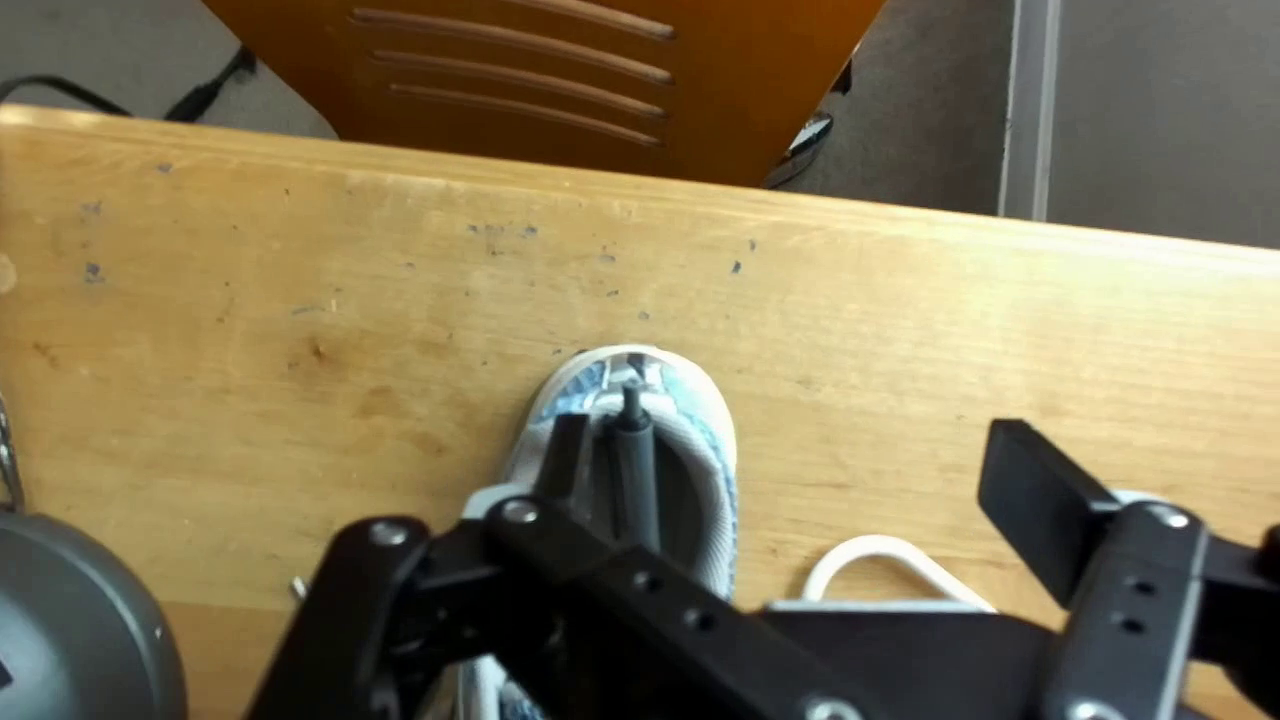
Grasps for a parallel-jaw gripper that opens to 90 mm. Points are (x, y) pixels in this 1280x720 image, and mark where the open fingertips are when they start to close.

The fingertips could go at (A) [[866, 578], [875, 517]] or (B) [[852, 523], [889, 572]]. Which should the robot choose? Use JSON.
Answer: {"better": "A", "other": "slips"}

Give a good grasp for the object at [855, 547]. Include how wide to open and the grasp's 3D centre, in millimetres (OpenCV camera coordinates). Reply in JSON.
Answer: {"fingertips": [[881, 608], [895, 497]], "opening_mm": 46, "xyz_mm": [100, 79, 303]}

